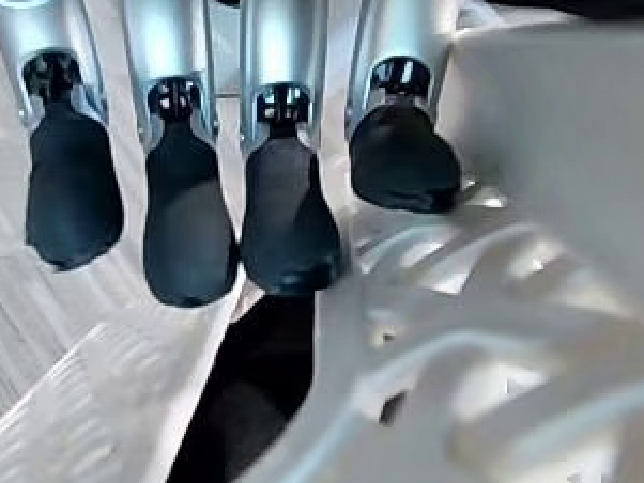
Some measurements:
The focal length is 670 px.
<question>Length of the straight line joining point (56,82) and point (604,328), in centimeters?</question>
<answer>9 cm</answer>
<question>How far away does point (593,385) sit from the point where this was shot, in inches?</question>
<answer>3 in</answer>
